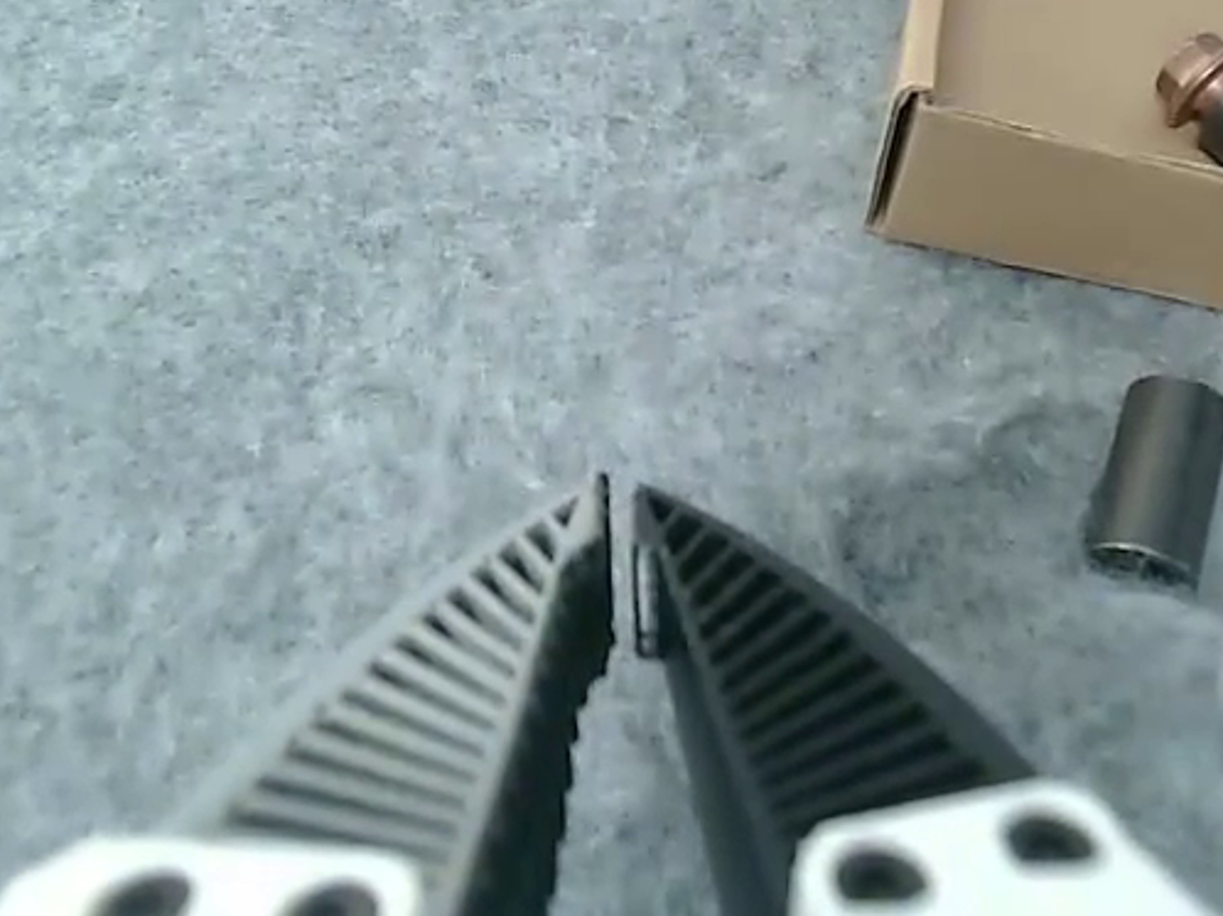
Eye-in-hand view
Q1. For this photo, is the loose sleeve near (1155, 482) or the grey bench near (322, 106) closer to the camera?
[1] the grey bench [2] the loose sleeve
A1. 2

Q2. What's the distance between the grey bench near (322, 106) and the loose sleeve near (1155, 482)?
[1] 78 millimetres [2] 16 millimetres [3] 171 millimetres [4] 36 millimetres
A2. 3

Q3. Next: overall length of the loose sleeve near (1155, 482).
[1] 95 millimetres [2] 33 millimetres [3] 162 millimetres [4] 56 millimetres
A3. 2

